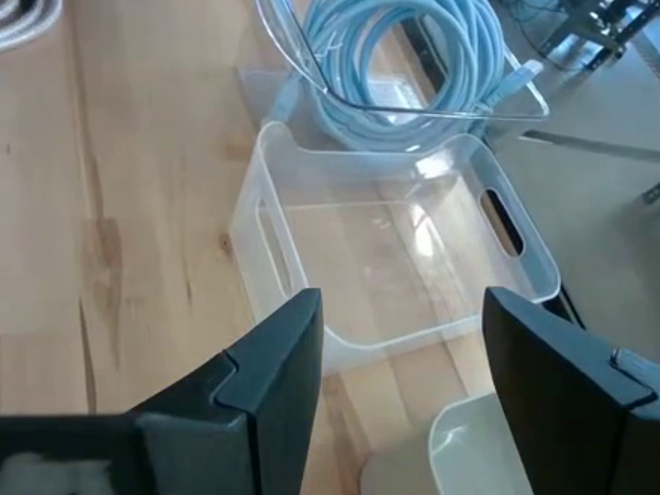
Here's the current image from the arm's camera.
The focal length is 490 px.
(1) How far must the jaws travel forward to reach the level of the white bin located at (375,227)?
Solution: ~10.5 in
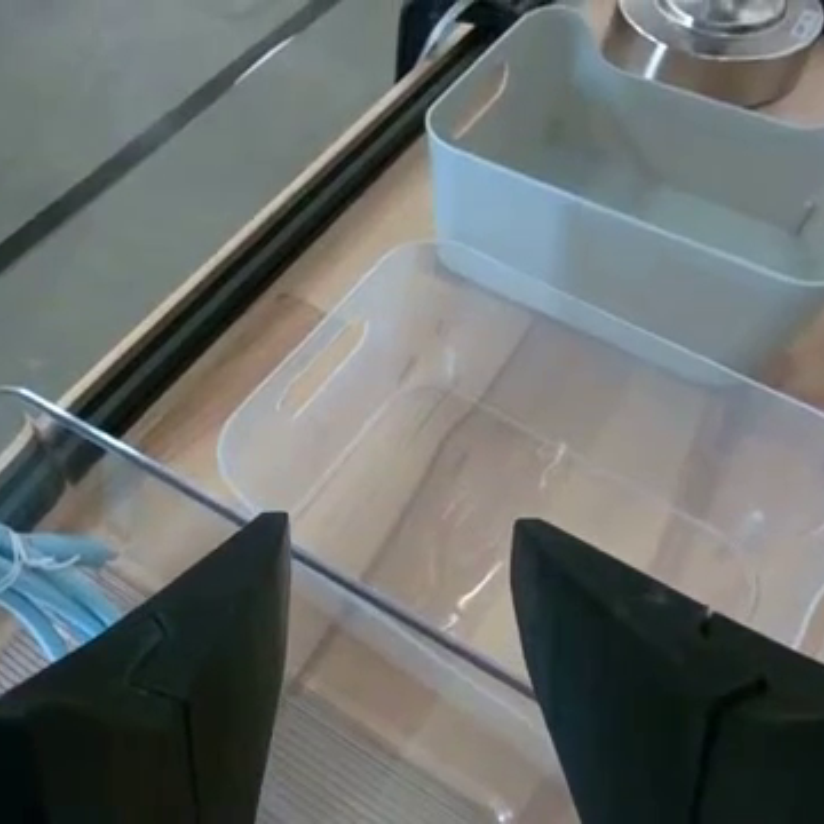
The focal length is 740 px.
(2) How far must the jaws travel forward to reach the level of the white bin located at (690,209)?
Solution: ~13.2 in
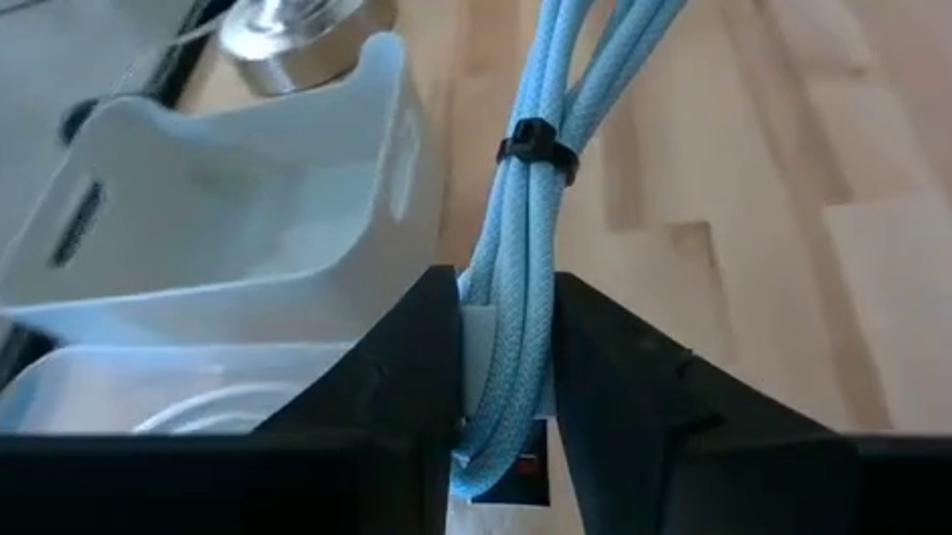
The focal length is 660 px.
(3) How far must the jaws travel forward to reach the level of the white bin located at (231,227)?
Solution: ~10.1 in
